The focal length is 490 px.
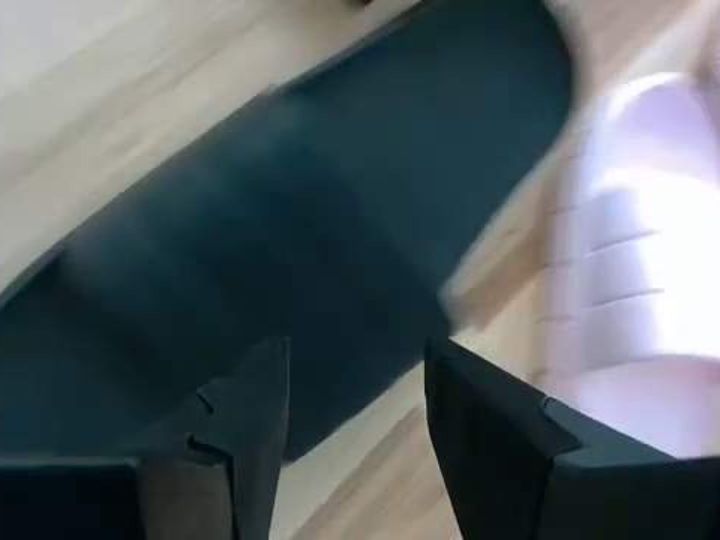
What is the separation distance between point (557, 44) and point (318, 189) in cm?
14.6

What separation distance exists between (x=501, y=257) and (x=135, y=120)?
6.43 inches

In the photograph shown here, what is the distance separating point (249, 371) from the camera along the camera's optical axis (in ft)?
0.271

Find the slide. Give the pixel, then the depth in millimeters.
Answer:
(273, 242), 169 millimeters

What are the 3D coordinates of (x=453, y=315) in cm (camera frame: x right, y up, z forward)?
(4.0, -2.0, 21.4)

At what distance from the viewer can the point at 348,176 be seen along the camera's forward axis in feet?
0.607

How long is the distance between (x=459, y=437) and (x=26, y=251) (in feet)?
0.459

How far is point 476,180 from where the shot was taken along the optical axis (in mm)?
218

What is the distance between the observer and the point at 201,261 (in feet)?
0.519

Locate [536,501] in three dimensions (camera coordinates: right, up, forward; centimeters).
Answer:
(2.2, -3.0, 6.4)

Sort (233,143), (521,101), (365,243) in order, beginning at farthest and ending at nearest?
1. (521,101)
2. (365,243)
3. (233,143)

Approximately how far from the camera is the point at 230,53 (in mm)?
170

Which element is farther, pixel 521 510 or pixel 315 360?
pixel 315 360

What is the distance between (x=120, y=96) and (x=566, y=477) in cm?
16.3

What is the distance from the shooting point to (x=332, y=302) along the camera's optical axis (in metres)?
0.178

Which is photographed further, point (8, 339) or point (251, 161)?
point (251, 161)

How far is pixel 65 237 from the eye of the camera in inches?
5.84

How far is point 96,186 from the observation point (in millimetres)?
152
